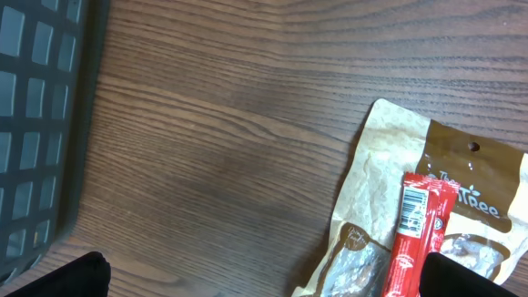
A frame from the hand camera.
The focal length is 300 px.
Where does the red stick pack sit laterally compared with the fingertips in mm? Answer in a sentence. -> It's 116 mm to the right.
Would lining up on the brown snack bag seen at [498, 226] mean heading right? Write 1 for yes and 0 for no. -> 1
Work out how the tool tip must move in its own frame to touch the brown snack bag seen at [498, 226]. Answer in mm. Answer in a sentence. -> Move 168 mm to the right, 57 mm down and 95 mm forward.
